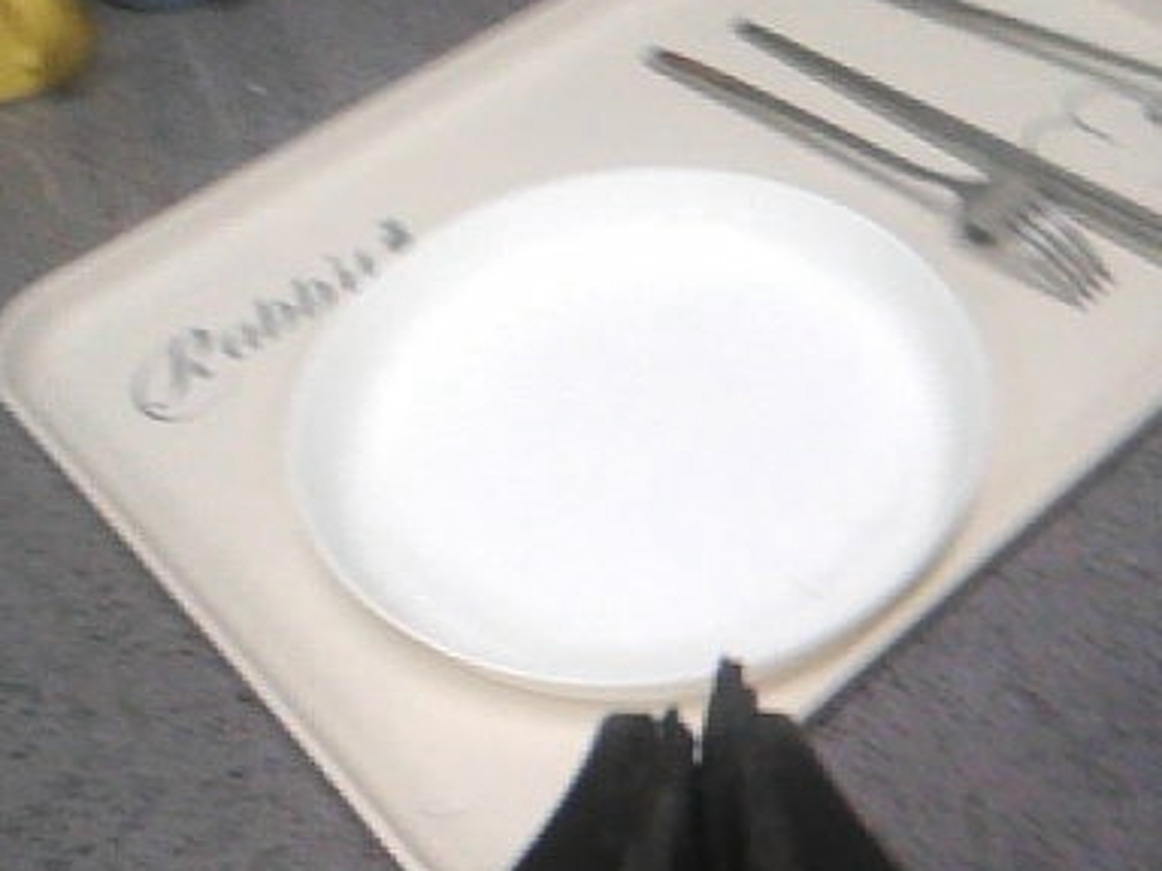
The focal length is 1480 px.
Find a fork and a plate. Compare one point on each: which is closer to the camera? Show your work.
Fork: at (1009, 216), depth ≈ 45.3 cm
Plate: at (646, 427), depth ≈ 40.8 cm
Comparison: 40.8 < 45.3
Answer: plate
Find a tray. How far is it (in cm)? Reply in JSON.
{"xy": [146, 358], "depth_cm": 44.6}
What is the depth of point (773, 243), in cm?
44.5
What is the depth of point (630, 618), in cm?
36.6
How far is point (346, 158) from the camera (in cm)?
49.9
